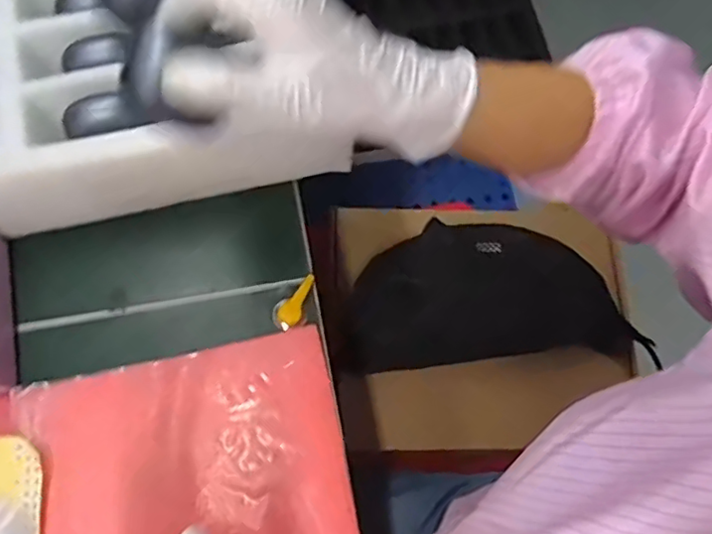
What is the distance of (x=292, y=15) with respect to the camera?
26.6 cm

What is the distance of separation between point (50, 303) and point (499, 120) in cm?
35.3

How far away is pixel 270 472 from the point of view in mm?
386

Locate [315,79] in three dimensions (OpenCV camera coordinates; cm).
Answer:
(-1.9, -8.6, 27.1)

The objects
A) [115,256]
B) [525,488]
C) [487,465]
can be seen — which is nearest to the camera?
[525,488]

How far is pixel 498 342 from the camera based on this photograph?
0.63 metres

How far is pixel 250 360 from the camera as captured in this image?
0.41 meters

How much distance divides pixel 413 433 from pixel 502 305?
16.5cm

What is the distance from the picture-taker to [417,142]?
313mm

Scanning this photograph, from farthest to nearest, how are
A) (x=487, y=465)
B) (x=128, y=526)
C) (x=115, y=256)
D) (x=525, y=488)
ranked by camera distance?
1. (x=487, y=465)
2. (x=115, y=256)
3. (x=128, y=526)
4. (x=525, y=488)

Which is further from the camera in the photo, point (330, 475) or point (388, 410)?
point (388, 410)

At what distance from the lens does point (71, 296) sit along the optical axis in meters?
0.46

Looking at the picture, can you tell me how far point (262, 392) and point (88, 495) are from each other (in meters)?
0.12

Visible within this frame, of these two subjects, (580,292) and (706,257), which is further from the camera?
(580,292)

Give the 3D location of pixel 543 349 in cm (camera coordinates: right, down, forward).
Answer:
(19.7, 8.7, 62.9)

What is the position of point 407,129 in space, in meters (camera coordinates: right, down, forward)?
(0.026, -0.070, 0.304)

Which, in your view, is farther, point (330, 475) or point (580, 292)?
point (580, 292)

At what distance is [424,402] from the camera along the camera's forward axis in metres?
0.60

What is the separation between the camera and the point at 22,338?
409 mm

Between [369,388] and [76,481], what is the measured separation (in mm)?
303

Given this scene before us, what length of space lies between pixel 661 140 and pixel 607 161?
0.03 metres

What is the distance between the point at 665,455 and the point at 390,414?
15.14 inches

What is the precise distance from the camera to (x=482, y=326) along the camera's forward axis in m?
0.64
